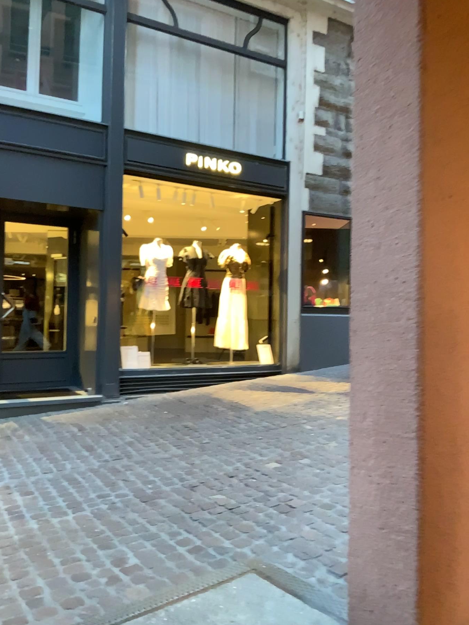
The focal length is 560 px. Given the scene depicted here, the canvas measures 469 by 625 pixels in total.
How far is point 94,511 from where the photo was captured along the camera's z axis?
10.6 feet

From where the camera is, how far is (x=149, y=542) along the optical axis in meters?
2.79

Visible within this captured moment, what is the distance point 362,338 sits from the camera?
189 cm

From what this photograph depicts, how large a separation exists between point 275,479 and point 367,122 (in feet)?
7.99

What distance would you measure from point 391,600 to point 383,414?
580 millimetres

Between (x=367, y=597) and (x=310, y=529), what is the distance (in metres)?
1.01

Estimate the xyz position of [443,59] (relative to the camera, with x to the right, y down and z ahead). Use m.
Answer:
(0.67, -0.81, 1.79)

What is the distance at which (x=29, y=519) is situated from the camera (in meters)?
3.18

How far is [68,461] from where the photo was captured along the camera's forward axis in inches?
169

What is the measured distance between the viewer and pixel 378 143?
1854 millimetres

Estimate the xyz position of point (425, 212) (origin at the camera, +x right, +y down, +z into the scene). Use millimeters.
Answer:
(603, -317, 1768)

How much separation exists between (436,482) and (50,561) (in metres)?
1.84

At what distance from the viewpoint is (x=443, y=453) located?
69.6 inches

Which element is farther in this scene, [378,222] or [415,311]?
[378,222]

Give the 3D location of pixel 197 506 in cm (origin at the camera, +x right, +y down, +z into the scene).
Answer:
(-21, 110, 324)

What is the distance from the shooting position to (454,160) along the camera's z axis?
178 cm

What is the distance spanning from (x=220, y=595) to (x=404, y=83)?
2.03m

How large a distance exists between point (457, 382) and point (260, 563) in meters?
1.32

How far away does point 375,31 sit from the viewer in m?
1.86
